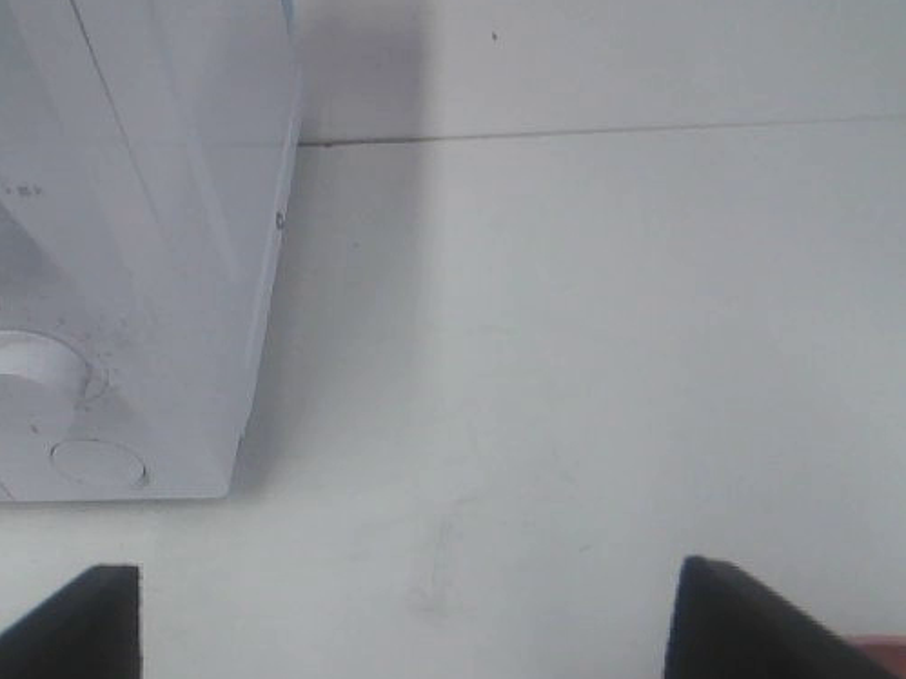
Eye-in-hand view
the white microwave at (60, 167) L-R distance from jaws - Left: 8.8 cm
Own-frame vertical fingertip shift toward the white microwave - Up
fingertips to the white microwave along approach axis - 14.7 cm
